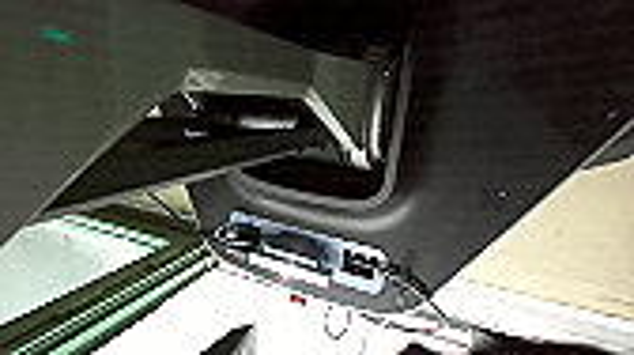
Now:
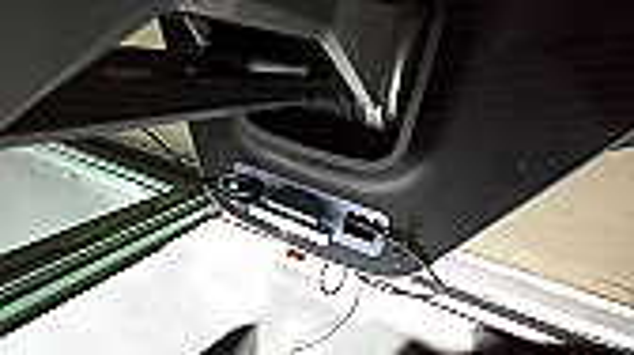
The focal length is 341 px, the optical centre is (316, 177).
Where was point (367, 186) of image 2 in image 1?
[361, 225]
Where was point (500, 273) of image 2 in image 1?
[502, 300]
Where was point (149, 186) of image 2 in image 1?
[144, 243]
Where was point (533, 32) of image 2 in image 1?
[494, 71]
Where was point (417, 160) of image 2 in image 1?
[405, 195]
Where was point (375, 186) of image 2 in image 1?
[368, 224]
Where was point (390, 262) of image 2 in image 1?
[392, 298]
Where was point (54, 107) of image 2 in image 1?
[77, 182]
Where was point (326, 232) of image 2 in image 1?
[326, 273]
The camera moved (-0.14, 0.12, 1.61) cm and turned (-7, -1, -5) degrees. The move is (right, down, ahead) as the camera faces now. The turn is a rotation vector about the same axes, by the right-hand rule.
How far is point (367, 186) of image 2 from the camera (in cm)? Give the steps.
Match in image 1: (361, 225)
Lens distortion: small
Corrected for the turn = (361, 225) rotated by (7, 1, 5) degrees = (364, 187)
Disparity in x = 364 - 367 = -3 px, too small to triangulate
Estimated depth ≈ 39.2 cm
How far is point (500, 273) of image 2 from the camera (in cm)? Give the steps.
Match in image 1: (502, 300)
Lens distortion: small
Corrected for the turn = (502, 300) rotated by (7, 1, 5) degrees = (493, 271)
Disparity in x = 493 - 500 = -7 px, too small to triangulate
Estimated depth ≈ 60.5 cm
